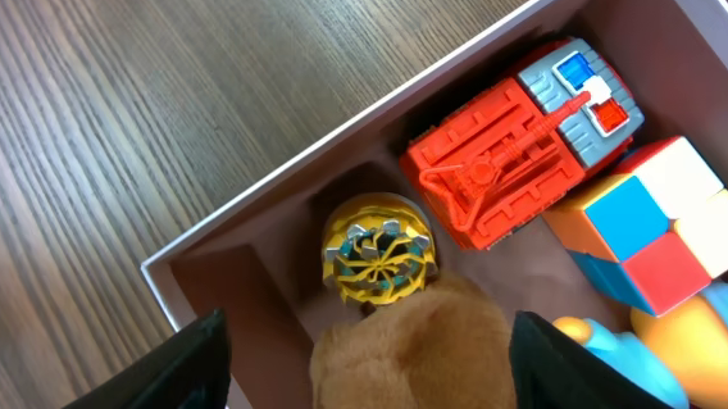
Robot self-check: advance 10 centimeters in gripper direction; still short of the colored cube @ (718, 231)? no
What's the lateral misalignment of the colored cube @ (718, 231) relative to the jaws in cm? right 12.8 centimeters
